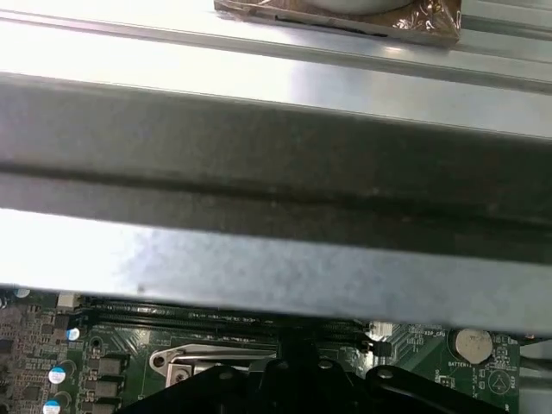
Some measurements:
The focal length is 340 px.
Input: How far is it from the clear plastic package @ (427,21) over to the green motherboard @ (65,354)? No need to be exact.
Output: Straight-line distance, the clear plastic package @ (427,21) to the green motherboard @ (65,354): 283 millimeters.
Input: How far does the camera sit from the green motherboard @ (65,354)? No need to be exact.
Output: Looking through the camera, the green motherboard @ (65,354) is about 167 millimeters away.
